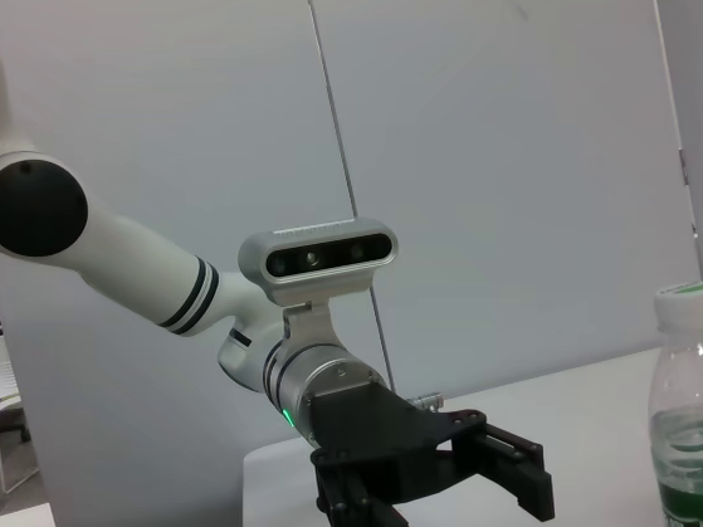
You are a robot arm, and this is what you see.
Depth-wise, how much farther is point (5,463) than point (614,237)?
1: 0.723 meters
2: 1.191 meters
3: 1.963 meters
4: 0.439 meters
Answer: 3: 1.963 meters
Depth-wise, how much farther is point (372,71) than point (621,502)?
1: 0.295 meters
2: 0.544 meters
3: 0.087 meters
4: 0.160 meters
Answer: 1: 0.295 meters
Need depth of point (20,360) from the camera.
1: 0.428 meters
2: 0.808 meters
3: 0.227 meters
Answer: 2: 0.808 meters
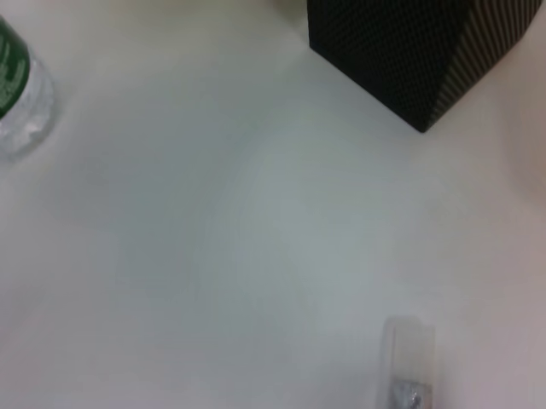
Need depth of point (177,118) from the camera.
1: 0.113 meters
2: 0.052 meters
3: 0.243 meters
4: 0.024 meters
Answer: 3: 0.243 meters
